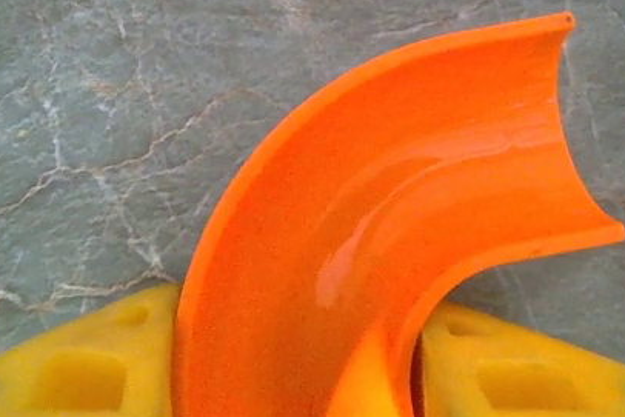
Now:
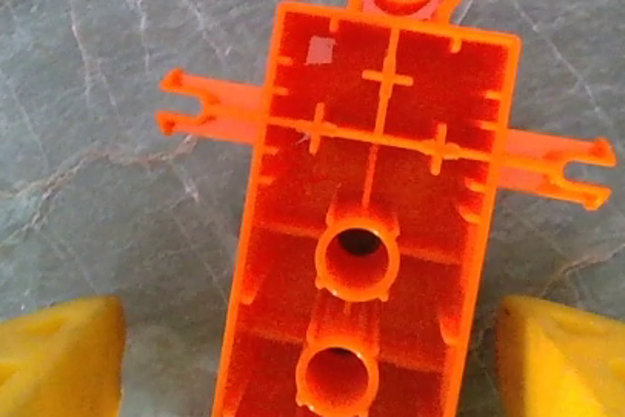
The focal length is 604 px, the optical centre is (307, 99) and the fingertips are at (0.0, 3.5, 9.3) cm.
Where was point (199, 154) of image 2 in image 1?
out of view
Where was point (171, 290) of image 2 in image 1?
[624, 345]
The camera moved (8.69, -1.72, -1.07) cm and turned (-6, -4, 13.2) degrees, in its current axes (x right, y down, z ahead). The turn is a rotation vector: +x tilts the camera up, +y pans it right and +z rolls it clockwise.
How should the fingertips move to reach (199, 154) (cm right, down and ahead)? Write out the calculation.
Match in image 1: out of view, so can't triangulate
Depth by eye: about 10.4 cm
Right of the camera = (x - centre x) * depth / focal length = (199 - 307) * 10.4 / 604 = -1.9 cm
Down from the camera = (y - centre y) * depth / focal length = (154 - 99) * 10.4 / 604 = 0.9 cm
Offset = (right, down, depth) - fingertips = (-1.9, 0.9, 10.4) - (0.0, 3.5, 9.3) = (-1.9, -2.6, 1.1) cm
Between the fingers? no
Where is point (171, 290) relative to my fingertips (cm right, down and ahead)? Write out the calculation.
Match in image 1: (624, 345)
Lens distortion: small
With the camera's turn undone = (624, 345) rotated by (6, 4, -13.2) degrees = (711, 200)
Disparity in x = 711 - 171 = 540 px
Pixels from centre = 711 - 307 = 404 px
Depth = (focal length * move right - pixels from centre * move ahead) / disparity = (604 * 8.69 - 404 * (-1.07)) / 540 = (5248.76 - (-432.28)) / 540 = 5681.04 / 540 = 10.5 cm
Right of the camera = (x - centre x) * depth / focal length = (171 - 307) * 10.5 / 604 = -2.4 cm
Down from the camera = (y - centre y) * depth / focal length = (290 - 99) * 10.5 / 604 = 3.3 cm
Offset = (right, down, depth) - fingertips = (-2.4, 3.3, 10.5) - (0.0, 3.5, 9.3) = (-2.4, -0.2, 1.2) cm
Between the fingers? maybe
